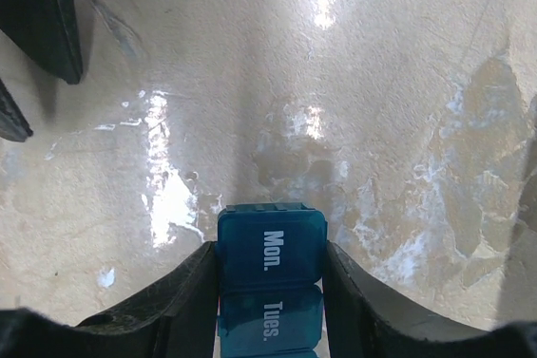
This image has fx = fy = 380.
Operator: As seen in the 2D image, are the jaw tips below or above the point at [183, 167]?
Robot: below
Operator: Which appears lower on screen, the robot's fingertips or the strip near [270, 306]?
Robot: the strip near [270, 306]
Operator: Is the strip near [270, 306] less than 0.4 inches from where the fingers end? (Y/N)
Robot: N
